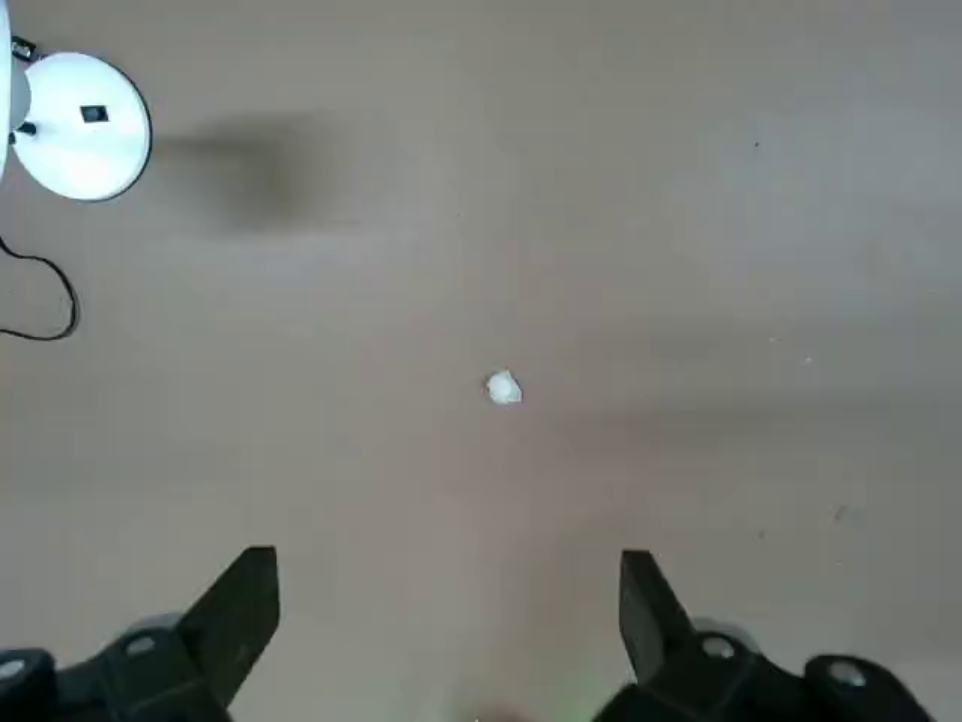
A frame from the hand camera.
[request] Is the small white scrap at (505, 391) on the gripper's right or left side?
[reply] right
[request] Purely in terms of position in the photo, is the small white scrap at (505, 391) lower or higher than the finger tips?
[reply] Higher.
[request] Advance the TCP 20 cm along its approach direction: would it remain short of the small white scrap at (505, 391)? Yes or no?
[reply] Yes.
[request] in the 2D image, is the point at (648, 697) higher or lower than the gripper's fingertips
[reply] Lower.
